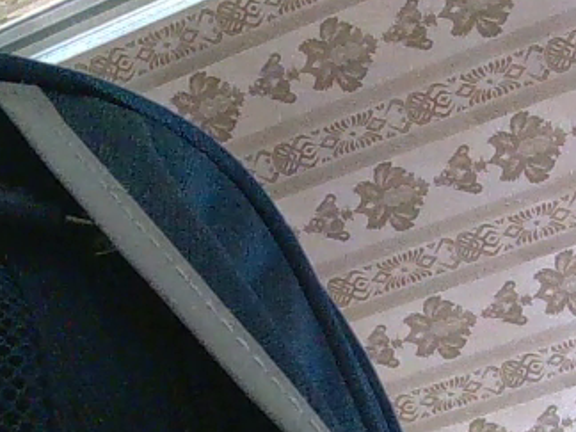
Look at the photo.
Which is more close to camera, pixel (413, 194) or pixel (96, 164)? -> Pixel (96, 164)
Which is nearer in depth, pixel (120, 363) or pixel (0, 36)? -> Pixel (120, 363)
Check whether the distance from the camera to pixel (571, 18) exceeds 100 cm. -> No
distance camera pixel (127, 38)
Measure in centimeters. -> 68.3 cm
distance camera pixel (514, 0)
Measure in centimeters. -> 61.5 cm
